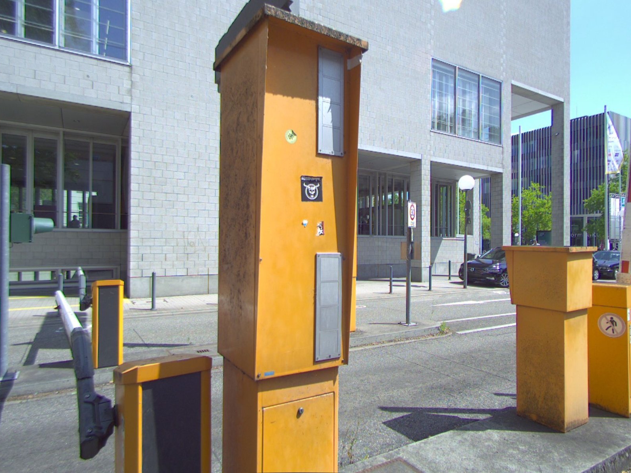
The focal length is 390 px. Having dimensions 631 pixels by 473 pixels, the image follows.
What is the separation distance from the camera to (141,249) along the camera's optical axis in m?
10.2

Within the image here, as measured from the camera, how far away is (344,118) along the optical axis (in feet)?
4.54

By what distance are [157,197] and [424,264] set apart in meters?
10.5

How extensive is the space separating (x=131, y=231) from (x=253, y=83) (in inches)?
393

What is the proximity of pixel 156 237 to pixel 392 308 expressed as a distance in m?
6.45

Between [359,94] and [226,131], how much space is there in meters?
0.49

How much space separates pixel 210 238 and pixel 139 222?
9543 mm

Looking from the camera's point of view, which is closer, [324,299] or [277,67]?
[277,67]

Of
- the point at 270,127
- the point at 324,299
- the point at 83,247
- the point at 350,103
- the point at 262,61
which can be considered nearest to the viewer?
the point at 262,61

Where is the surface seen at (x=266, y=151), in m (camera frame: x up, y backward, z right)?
(0.32, -1.51, -0.19)

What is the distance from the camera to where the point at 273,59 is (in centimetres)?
116

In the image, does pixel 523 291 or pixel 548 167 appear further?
pixel 548 167

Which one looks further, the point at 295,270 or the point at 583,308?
the point at 295,270

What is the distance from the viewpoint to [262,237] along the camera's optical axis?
4.82ft

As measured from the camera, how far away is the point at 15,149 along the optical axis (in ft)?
50.5

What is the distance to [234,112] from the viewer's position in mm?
1350

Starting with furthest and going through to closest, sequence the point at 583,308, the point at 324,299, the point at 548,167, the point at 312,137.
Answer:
1. the point at 548,167
2. the point at 324,299
3. the point at 583,308
4. the point at 312,137

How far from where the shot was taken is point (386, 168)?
725 inches

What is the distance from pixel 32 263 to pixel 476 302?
12408 millimetres

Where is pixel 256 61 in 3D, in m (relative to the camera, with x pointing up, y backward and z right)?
(0.52, -1.20, -0.18)

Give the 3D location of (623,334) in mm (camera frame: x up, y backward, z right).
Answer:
(-1557, -6601, 5088)

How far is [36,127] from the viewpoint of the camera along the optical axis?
11457 mm

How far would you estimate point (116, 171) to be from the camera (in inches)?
481
